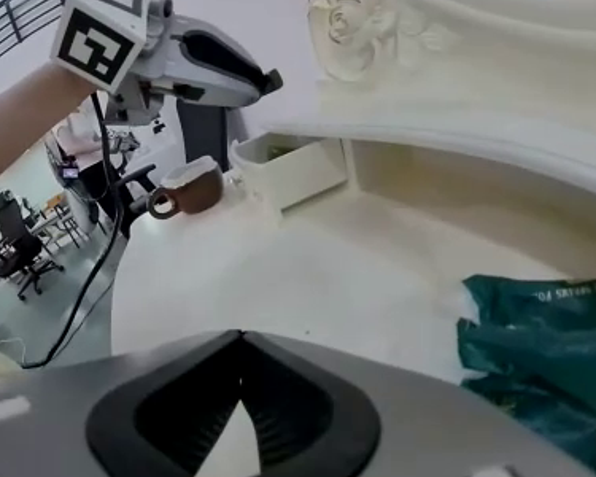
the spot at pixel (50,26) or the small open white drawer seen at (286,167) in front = small open white drawer seen at (286,167)
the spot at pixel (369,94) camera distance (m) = 0.295
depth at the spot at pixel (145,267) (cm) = 27.1
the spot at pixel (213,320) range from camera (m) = 0.186
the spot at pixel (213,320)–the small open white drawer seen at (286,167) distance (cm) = 16.6
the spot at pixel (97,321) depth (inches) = 57.5
